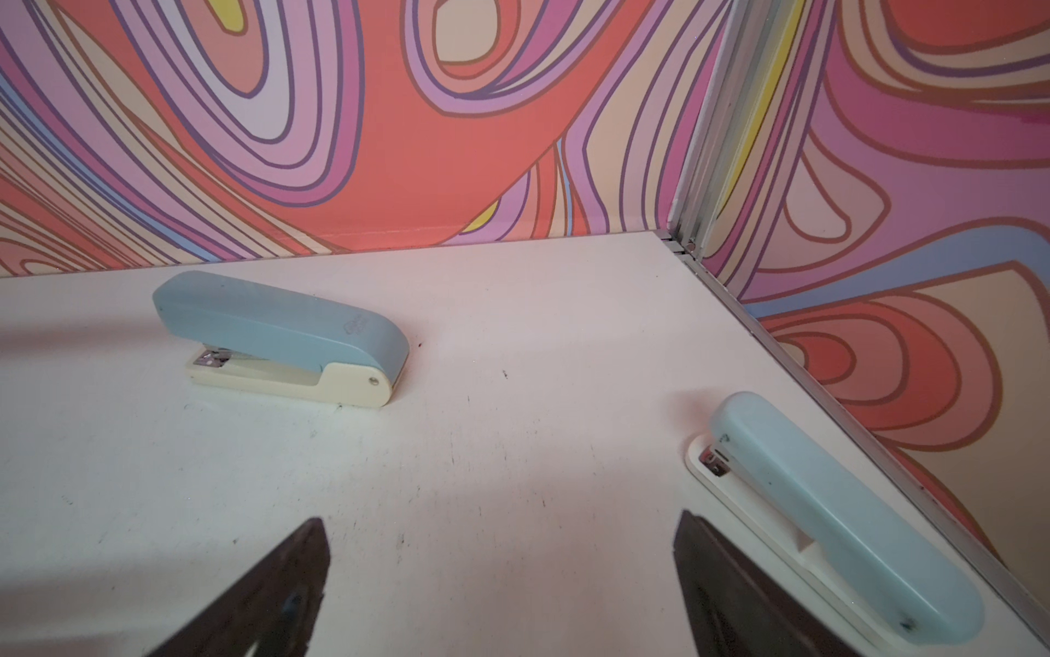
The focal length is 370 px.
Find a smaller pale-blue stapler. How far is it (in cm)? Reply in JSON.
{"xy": [286, 343], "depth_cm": 22.1}
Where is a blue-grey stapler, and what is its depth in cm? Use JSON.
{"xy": [869, 564], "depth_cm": 14.7}
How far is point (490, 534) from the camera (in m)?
0.185
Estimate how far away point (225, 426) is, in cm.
23.0
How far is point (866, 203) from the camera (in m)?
0.274
